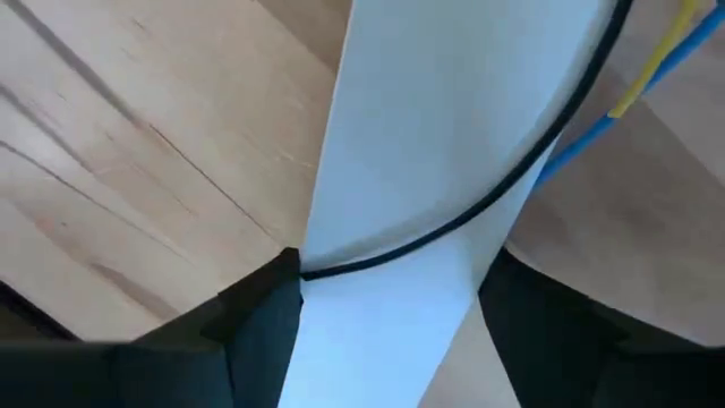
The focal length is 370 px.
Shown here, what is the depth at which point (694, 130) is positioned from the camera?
0.272 feet

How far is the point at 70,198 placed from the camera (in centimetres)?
13.4

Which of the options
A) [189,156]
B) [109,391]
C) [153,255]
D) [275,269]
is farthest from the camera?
[153,255]

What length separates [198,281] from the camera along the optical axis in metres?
0.134

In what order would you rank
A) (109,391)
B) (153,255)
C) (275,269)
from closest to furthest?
1. (109,391)
2. (275,269)
3. (153,255)

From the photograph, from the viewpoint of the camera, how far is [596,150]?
0.089 metres

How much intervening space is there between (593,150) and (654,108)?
0.049 ft

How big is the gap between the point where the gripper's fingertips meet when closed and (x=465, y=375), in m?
0.047

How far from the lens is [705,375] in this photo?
43mm

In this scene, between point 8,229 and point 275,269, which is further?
point 8,229

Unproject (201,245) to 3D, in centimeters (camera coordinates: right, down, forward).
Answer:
(-5.7, 1.4, 12.7)

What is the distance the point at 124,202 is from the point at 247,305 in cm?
8.9

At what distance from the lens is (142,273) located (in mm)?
140

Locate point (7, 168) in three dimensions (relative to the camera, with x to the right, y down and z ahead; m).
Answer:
(-0.133, -0.014, 0.135)

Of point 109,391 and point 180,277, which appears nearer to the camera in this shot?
point 109,391

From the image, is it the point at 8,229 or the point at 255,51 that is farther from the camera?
the point at 8,229

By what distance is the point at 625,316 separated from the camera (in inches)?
2.56

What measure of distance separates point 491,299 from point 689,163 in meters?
0.056

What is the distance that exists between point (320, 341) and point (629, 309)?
90 mm

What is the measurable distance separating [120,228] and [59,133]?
0.037 metres

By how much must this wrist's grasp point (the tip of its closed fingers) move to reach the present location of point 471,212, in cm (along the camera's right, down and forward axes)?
(1.7, -1.7, -1.5)

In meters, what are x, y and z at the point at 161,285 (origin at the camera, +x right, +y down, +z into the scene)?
(-0.078, 0.031, 0.140)

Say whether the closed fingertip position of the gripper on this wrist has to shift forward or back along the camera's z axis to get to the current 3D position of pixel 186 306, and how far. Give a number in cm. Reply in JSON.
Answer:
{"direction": "forward", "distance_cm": 3.2}

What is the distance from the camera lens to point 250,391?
0.200 feet

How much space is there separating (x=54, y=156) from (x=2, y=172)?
2.9 centimetres

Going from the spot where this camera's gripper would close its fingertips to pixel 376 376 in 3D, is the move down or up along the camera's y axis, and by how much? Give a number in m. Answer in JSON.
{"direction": "down", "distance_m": 0.037}

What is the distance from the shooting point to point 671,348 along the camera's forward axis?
51 millimetres
